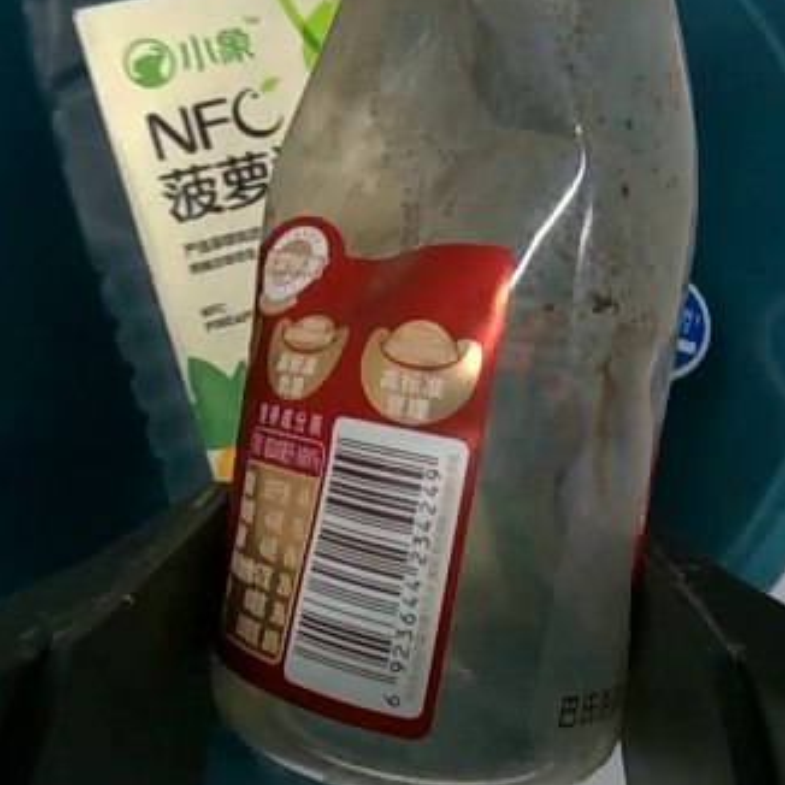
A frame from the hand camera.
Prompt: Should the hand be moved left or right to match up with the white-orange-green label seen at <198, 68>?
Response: That's left.

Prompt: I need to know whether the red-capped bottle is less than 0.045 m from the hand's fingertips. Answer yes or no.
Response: no

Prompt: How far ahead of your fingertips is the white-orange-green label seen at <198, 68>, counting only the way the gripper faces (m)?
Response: About 0.094 m, forward only.

